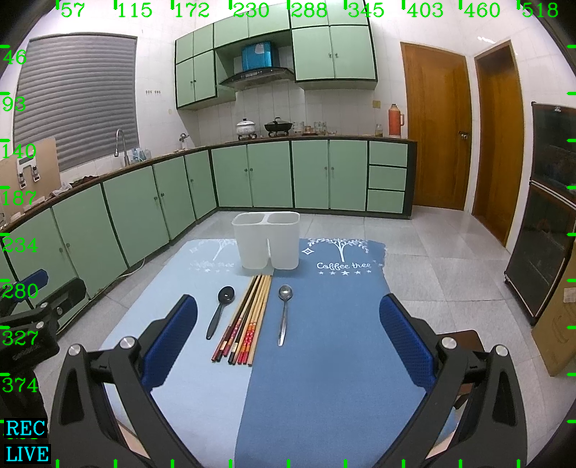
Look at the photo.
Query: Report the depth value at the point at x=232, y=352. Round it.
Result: about 31 centimeters
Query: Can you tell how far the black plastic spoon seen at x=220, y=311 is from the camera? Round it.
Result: about 40 centimeters
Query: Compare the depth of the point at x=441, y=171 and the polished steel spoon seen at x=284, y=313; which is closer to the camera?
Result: the polished steel spoon seen at x=284, y=313
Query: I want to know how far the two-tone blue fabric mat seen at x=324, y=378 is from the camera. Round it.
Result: about 27 centimeters
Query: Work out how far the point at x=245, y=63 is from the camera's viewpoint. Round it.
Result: about 189 centimeters
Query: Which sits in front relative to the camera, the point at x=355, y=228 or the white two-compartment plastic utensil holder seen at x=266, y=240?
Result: the white two-compartment plastic utensil holder seen at x=266, y=240
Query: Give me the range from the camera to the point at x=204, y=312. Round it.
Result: about 40 centimeters
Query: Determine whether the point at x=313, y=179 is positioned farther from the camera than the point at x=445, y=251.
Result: yes
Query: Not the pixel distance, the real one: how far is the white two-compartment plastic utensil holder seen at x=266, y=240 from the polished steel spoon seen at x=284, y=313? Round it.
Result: about 18 centimeters
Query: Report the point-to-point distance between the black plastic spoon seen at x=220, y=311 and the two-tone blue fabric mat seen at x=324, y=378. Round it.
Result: about 23 centimeters
